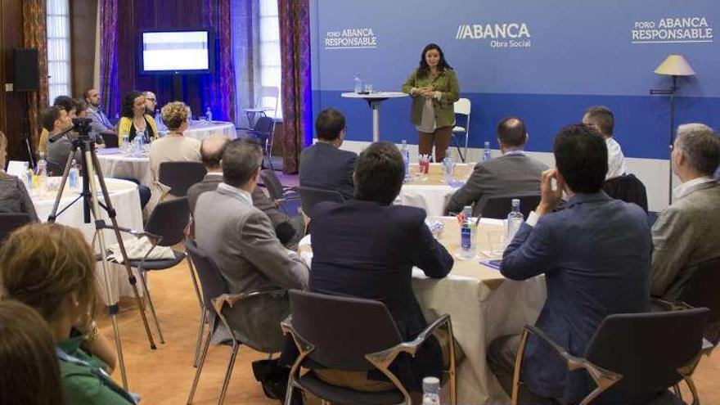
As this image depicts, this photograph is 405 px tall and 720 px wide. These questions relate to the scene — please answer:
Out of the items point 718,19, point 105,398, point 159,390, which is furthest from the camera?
point 718,19

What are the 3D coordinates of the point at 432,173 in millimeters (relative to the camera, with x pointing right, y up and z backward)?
(543, 221, -6539)

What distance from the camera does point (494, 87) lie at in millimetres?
9281

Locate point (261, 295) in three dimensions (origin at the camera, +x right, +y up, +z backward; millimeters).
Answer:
(-430, -406, -3797)

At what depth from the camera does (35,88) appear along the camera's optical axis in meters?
11.4

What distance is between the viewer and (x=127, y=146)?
8359 mm

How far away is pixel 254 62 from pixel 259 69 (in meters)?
0.13

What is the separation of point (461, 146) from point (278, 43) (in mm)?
4274

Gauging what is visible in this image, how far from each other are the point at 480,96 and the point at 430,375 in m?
6.48

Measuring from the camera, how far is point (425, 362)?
3.28 meters

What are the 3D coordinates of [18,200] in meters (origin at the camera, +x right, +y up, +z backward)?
(-1.92, 0.01, -4.90)

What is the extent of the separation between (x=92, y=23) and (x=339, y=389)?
1094cm

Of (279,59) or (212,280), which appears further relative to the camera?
(279,59)

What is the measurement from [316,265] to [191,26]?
10442 millimetres

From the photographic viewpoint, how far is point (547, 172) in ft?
11.3

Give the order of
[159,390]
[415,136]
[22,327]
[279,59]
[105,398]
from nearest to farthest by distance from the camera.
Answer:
[22,327]
[105,398]
[159,390]
[415,136]
[279,59]

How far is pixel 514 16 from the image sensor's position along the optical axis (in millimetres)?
9039

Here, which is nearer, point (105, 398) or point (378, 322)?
point (105, 398)

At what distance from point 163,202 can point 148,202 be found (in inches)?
97.3

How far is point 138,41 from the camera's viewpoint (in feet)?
42.1

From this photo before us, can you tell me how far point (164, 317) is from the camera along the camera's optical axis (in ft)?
19.0

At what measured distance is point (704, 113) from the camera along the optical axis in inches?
309

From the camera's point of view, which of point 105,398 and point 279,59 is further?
point 279,59
